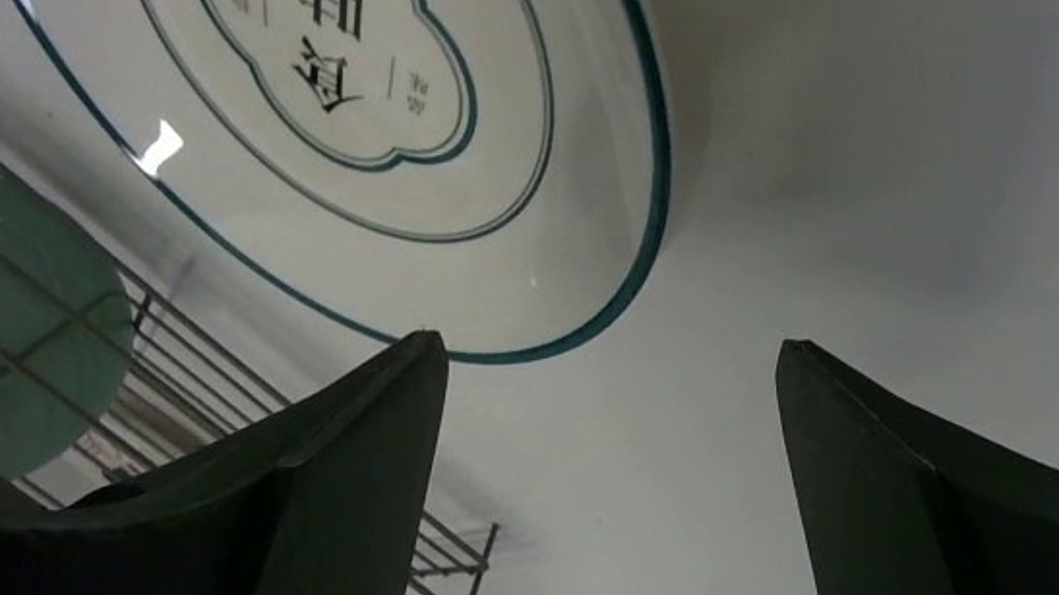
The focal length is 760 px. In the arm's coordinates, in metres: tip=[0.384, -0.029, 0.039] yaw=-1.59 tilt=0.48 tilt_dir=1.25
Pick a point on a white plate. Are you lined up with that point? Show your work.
White plate: pixel (335, 22)
Where the gripper would land: (700, 208)
Gap right in the image ≈ -0.101 m
Gap up in the image ≈ 0.029 m
Image right, in the arm's axes = (cos(yaw), sin(yaw)) = (cos(-1.59), sin(-1.59)) = (-0.019, -1.000)
Image up, in the arm's axes = (-sin(yaw), cos(yaw)) = (1.000, -0.019)
Move = gap right × image right + gap up × image up = -0.101 × (-0.019, -1.000) + 0.029 × (1.000, -0.019) = (0.031, 0.100) m
Target = tip + move = (0.384, -0.029) + (0.031, 0.100) = (0.415, 0.071) m
Length of the move = √(0.031² + 0.100²) = 0.105 m
Lined up (within 0.02 m)? 0.105 ≥ 0.02, so no
